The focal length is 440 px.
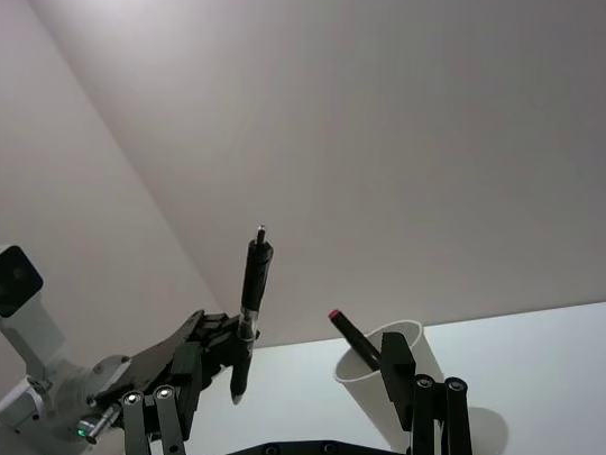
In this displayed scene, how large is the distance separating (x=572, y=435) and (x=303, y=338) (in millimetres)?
600

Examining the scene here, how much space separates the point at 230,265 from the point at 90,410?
641 mm

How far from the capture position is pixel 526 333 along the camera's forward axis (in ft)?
1.64

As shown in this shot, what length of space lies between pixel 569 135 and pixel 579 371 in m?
0.21

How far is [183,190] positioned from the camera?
3.062 ft

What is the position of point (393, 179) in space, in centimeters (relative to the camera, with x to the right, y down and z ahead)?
(11.5, -6.2, 57.5)

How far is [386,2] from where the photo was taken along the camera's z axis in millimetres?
468

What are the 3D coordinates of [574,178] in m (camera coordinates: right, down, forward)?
(0.262, -0.048, 0.437)

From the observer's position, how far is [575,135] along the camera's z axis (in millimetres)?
418

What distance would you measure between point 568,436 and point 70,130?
101.3cm

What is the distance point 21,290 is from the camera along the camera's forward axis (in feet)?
1.02

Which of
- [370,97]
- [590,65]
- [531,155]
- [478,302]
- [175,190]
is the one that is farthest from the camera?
[175,190]

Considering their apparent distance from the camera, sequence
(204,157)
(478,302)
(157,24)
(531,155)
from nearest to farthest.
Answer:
1. (531,155)
2. (478,302)
3. (157,24)
4. (204,157)

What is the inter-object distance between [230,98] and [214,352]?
20.10 inches

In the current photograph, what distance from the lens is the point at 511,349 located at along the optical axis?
0.49 metres

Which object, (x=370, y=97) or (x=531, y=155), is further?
(x=370, y=97)

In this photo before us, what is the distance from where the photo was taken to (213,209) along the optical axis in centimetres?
89.3

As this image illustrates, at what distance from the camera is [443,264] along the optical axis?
58.9cm

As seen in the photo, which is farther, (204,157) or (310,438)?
(204,157)

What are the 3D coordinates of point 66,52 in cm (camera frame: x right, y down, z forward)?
(-54.0, -40.1, 97.1)

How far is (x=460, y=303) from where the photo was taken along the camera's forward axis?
1.982ft

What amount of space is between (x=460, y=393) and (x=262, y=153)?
603 millimetres

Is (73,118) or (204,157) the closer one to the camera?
(204,157)
